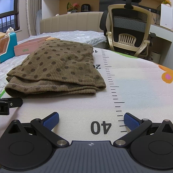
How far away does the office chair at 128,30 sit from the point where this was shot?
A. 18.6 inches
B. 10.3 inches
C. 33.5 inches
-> C. 33.5 inches
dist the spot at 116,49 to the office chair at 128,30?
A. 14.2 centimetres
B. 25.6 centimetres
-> B. 25.6 centimetres
